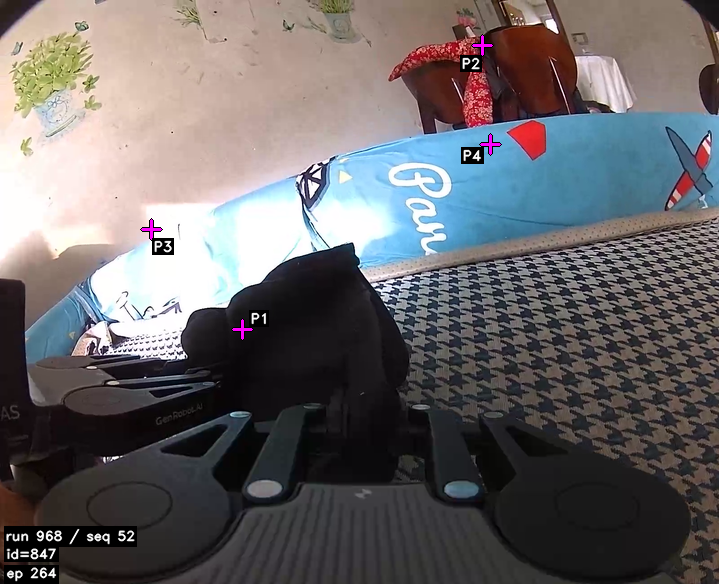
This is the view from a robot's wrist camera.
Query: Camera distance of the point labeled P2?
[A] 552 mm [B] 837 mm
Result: B
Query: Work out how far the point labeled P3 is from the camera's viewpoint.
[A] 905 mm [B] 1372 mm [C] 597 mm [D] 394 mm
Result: A
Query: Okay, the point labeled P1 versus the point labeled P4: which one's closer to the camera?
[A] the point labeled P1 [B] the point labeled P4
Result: A
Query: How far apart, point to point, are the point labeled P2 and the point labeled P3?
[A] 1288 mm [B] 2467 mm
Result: A
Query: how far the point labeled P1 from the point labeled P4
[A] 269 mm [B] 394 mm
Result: B
